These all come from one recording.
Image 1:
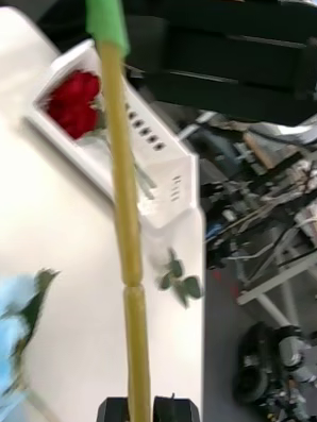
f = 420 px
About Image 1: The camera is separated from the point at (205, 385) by 209.6 cm.
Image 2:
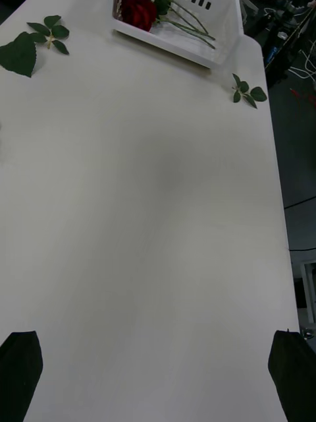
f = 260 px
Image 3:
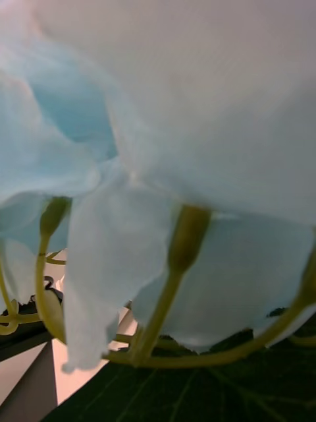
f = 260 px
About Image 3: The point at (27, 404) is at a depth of 222.8 cm.
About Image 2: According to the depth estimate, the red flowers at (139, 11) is 68.0 cm from the camera.
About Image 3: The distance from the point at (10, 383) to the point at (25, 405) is 36.8 cm.
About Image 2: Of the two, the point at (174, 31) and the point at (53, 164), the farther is the point at (174, 31).
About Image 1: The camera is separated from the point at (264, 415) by 234.4 cm.
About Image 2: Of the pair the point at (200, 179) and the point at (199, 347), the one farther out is the point at (200, 179).
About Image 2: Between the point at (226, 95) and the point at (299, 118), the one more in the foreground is the point at (226, 95).
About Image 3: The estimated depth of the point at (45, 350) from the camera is 254.3 cm.
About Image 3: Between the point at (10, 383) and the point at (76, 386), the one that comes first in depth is the point at (76, 386).
